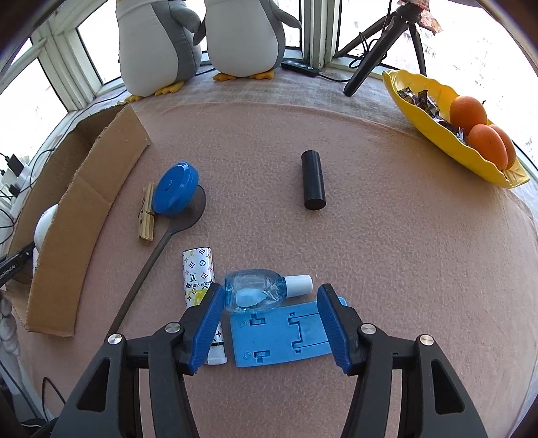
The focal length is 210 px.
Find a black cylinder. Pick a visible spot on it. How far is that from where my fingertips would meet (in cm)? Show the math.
Where the fingertips would meet: at (271, 291), depth ≈ 12.9 cm
Black cylinder: at (312, 175), depth ≈ 15.6 cm
Ahead = object depth - fingertip depth = 15.6 - 12.9 = 2.7 cm
Right of the fingertips ≈ 3.2 cm
Down from the fingertips ≈ -8.2 cm
Total distance = √(ahead² + right² + down²) = √(2.7² + 3.2² + (-8.2)²) = 9.2 cm
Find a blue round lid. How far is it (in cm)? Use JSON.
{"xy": [176, 187], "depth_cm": 14.8}
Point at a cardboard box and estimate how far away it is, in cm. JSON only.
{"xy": [109, 155], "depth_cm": 15.1}
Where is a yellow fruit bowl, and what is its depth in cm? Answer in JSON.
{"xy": [396, 79], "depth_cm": 19.4}
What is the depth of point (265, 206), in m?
0.163
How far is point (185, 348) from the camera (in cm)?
6.7
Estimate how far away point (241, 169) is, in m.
0.180
